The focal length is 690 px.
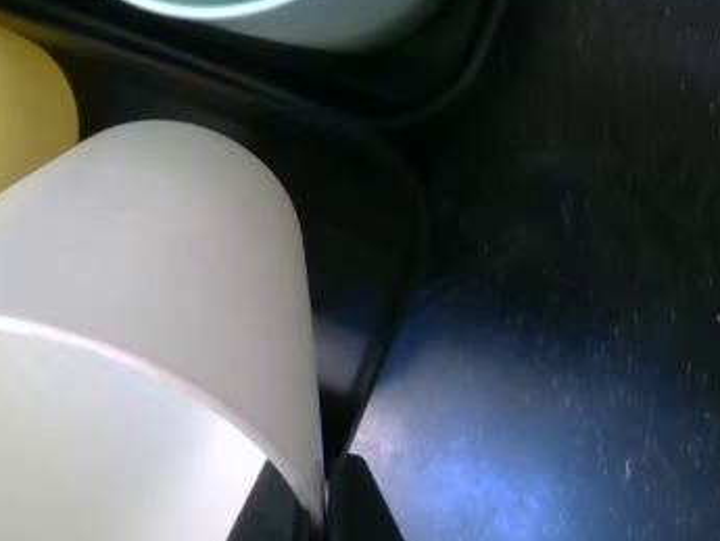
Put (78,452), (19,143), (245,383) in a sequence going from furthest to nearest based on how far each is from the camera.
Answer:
(19,143) → (78,452) → (245,383)

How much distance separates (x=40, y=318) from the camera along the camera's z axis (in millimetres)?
68

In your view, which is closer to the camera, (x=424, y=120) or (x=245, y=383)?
(x=245, y=383)

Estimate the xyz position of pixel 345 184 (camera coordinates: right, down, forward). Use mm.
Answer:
(-4, -23, 181)

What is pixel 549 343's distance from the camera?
0.575 feet

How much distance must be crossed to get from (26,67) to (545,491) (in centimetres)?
17.4

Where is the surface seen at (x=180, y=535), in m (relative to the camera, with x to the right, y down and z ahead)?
(-0.034, 0.050, 0.128)

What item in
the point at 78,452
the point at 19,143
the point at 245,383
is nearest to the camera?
the point at 245,383

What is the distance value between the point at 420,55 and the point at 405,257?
5.1 centimetres

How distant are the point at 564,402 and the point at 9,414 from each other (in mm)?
128

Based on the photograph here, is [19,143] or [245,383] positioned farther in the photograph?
[19,143]

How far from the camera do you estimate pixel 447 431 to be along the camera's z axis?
0.604ft

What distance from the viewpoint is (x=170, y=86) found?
18.7 centimetres

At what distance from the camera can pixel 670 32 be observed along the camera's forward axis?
15.7cm

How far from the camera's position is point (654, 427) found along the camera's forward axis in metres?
0.172

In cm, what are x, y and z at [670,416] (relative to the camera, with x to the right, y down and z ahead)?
(7.5, 3.5, 17.1)

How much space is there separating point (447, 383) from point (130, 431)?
0.271 ft

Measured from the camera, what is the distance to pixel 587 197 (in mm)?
165

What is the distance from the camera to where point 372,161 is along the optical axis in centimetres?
17.9

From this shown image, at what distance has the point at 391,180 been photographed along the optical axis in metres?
0.178

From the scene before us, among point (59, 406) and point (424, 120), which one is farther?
point (424, 120)

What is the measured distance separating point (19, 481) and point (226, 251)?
0.212ft

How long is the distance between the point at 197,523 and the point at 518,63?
4.95 inches
